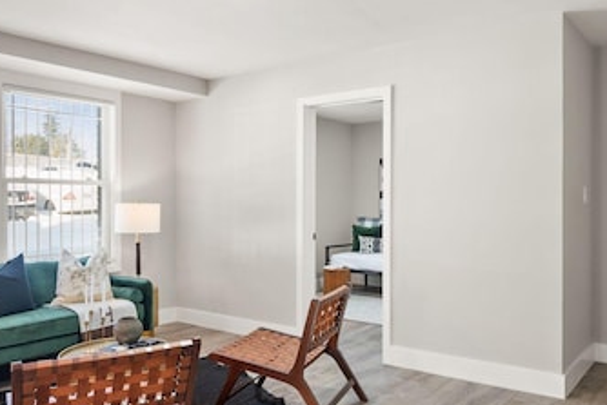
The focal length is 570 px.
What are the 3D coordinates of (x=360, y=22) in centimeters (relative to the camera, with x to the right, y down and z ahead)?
(39, -121, 382)

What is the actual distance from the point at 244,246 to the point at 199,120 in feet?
4.47

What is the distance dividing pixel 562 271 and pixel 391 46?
6.65 ft

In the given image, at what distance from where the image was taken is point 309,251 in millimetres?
5018

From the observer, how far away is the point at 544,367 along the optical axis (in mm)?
3620

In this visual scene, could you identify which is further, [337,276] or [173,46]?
[337,276]

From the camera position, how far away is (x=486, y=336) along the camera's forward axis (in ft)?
12.7

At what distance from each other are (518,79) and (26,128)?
12.8 feet

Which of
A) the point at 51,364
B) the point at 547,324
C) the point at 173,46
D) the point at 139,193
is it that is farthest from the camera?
the point at 139,193

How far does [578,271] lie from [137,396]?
3.08m

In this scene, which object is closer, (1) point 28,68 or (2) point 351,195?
(1) point 28,68

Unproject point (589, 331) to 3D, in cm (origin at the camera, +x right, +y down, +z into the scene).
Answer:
(214, 96, 422)

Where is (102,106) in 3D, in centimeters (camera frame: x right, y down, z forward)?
(-185, -89, 535)

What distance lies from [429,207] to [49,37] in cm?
302

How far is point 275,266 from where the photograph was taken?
5.16 meters

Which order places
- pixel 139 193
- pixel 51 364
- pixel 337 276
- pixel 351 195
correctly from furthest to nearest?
pixel 351 195
pixel 337 276
pixel 139 193
pixel 51 364

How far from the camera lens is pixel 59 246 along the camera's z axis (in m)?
5.08

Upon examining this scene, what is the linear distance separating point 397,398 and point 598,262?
1.99 meters

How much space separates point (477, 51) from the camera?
3.88m

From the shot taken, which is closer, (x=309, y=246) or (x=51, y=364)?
(x=51, y=364)

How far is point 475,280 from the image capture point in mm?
3901

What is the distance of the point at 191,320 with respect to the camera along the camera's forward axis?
582 cm

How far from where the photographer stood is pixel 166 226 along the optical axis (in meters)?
5.88
